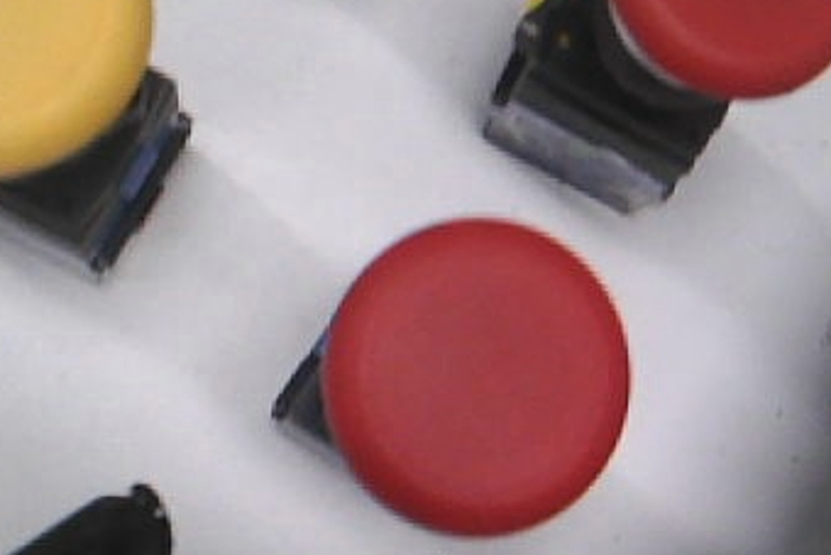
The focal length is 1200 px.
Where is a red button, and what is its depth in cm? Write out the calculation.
Position in the image: (477, 380)
Edge pixels: (474, 221), (474, 534)
Size in the image = 534 - 221 = 313 px
True size ≈ 3.8 cm
Distance = focal length × true size / size in the image = 1200 × 3.8 / 313 = 14.6 cm
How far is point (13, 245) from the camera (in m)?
0.202
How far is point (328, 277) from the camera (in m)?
0.215
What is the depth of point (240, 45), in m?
0.217
